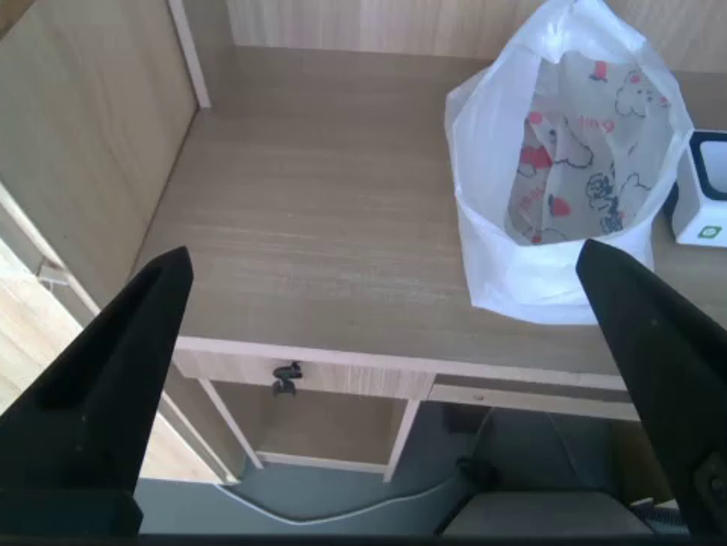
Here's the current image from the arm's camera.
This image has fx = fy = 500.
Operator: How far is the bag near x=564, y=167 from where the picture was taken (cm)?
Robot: 59.5 centimetres.
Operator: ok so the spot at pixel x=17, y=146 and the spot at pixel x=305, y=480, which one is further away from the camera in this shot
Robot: The spot at pixel x=305, y=480.
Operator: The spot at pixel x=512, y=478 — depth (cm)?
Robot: 106.9 centimetres.
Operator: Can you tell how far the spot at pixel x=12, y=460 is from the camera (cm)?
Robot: 6.9 centimetres.
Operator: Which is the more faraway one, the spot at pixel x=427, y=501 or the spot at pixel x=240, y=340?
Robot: The spot at pixel x=427, y=501.
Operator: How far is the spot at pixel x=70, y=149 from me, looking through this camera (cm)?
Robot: 38.0 centimetres.
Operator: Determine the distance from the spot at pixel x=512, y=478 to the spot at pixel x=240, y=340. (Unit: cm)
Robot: 83.0 centimetres.
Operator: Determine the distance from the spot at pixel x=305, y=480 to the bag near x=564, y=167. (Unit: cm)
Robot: 80.1 centimetres.
